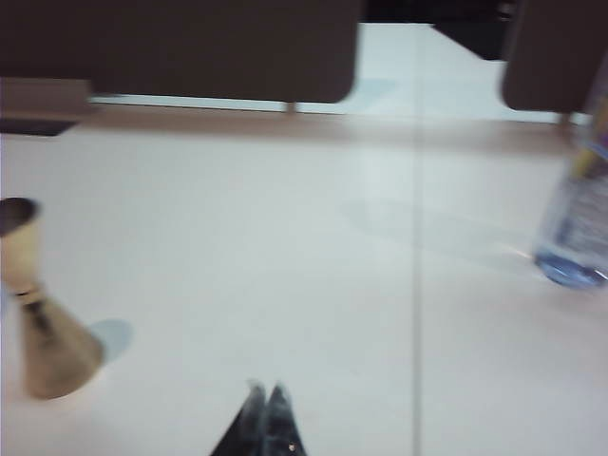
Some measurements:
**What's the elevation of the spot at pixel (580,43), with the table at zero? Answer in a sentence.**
It's 12.3cm up.

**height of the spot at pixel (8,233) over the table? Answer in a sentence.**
It's 11.9cm up.

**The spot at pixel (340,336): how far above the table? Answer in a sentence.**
It's 0.0cm up.

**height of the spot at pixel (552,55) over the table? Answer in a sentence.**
Its height is 10.7cm.

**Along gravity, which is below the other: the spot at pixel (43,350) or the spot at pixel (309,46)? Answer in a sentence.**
It's the spot at pixel (43,350).

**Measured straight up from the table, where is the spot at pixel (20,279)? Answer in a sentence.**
It's 8.7cm up.

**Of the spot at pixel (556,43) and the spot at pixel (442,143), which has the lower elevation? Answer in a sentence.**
The spot at pixel (442,143) is lower.

